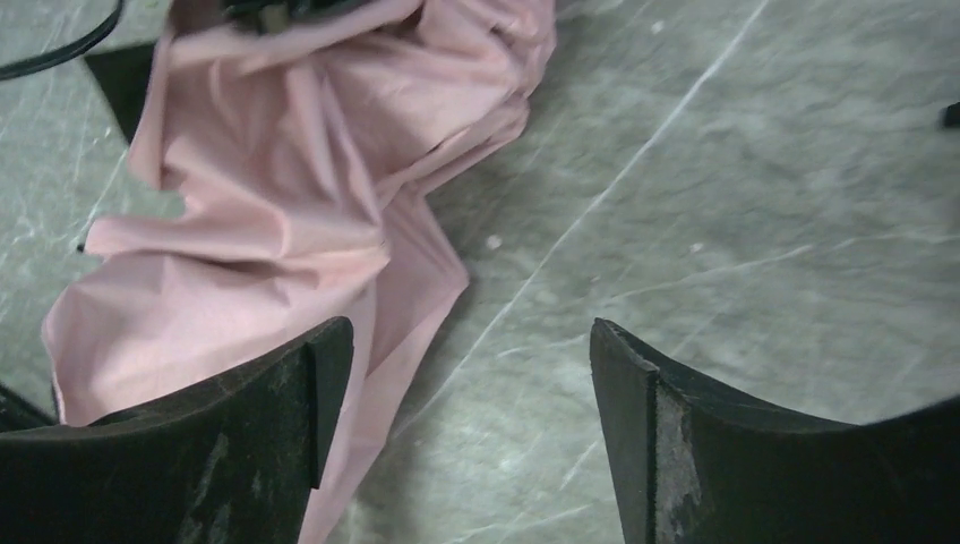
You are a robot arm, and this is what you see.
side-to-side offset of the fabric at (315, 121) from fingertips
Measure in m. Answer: 0.064 metres left.
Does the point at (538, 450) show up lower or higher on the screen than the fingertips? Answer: Lower.
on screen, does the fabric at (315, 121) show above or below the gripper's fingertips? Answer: Above.
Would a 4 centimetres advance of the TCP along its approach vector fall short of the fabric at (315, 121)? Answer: Yes.
